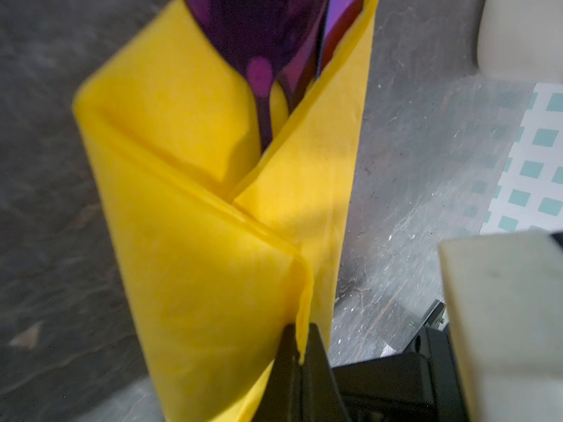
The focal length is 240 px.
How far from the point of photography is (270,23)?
64mm

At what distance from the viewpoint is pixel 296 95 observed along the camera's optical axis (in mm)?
77

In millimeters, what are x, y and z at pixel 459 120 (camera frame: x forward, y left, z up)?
(192, -156, 74)

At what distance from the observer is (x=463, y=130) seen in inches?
8.13

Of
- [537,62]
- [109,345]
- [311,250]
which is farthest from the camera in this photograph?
[537,62]

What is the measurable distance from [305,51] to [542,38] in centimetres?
16.7

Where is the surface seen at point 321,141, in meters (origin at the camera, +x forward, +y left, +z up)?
(0.084, -0.015, 0.024)

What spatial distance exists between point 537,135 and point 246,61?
2.112 feet

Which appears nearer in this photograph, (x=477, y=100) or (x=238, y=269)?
(x=238, y=269)

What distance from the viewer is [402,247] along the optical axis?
8.00 inches

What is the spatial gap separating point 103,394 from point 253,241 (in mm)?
61

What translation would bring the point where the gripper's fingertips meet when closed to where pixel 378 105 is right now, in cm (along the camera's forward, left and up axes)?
(1.8, -4.2, 9.7)

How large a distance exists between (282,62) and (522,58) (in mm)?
183

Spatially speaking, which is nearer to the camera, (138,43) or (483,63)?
(138,43)

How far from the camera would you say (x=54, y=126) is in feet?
0.166

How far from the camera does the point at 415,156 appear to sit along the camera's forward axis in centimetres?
16.0

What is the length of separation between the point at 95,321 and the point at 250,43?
81mm

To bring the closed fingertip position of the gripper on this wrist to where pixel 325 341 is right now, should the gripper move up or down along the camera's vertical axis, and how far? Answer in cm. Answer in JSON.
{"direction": "down", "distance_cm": 1.8}

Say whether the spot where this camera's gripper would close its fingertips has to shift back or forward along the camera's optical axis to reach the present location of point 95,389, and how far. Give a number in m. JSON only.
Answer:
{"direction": "back", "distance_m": 0.021}

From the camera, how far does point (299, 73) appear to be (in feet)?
0.247

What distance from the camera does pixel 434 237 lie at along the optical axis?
10.23 inches

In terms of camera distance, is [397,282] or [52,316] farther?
[397,282]

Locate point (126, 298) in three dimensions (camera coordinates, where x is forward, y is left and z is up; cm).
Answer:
(7.1, 4.3, -2.3)

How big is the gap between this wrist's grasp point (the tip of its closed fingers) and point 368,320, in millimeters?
139

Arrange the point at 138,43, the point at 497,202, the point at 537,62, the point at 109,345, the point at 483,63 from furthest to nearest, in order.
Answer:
1. the point at 497,202
2. the point at 483,63
3. the point at 537,62
4. the point at 109,345
5. the point at 138,43

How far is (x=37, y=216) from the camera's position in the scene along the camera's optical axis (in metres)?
0.054
